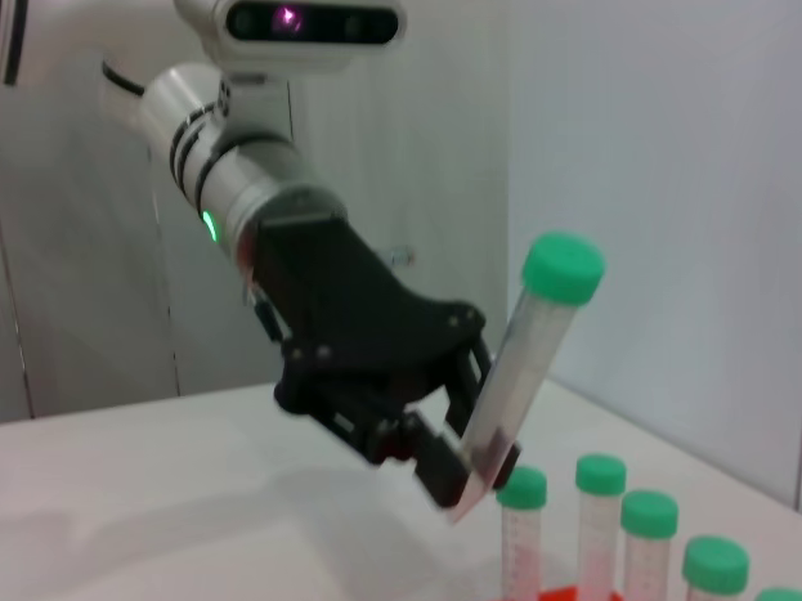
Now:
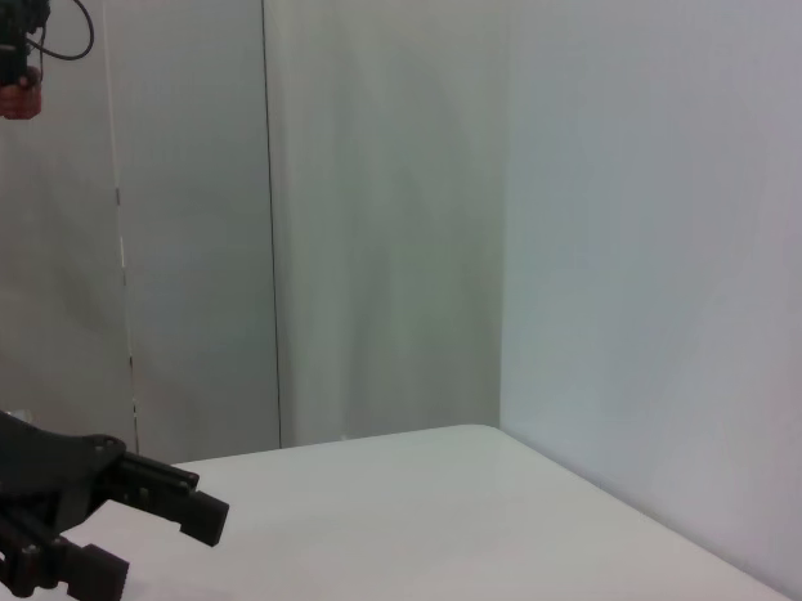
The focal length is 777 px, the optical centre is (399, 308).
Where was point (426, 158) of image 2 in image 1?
[439, 115]
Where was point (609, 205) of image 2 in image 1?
[593, 159]
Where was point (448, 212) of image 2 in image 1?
[459, 165]
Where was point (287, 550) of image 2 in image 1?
[330, 448]
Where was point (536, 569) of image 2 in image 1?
[529, 458]
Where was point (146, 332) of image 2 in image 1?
[186, 279]
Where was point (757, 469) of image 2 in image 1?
[707, 374]
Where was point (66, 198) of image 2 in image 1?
[108, 157]
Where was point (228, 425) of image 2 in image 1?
[263, 363]
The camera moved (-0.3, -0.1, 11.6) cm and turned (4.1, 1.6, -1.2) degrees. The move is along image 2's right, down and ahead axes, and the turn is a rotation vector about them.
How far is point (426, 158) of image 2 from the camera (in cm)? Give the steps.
Match in image 1: (439, 115)
Lens distortion: small
Corrected for the turn = (439, 115) rotated by (-4.1, -1.6, 1.2) degrees = (420, 174)
Shift in y = 174 - 158 = 16 px
Pixels from centre = 174 - 308 = -134 px
Depth = (focal length · move down - pixels from centre · move ahead) / shift = (777 · (-0.1) - (-134) · 11.6) / 16 = (-77.7 - (-1554.4)) / 16 = 1476.7 / 16 = 92.3 cm
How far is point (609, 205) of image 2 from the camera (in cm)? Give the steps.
Match in image 1: (593, 159)
Lens distortion: small
Corrected for the turn = (593, 159) rotated by (-4.1, -1.6, 1.2) degrees = (571, 221)
Shift in x = 571 - 609 = -38 px
Pixels from centre = 571 - 399 = 172 px
Depth = (focal length · move right - pixels from centre · move ahead) / shift = (777 · (-0.3) - 172 · 11.6) / (-38) = (-233.1 - 1995.2) / (-38) = -2228.3 / (-38) = 58.6 cm
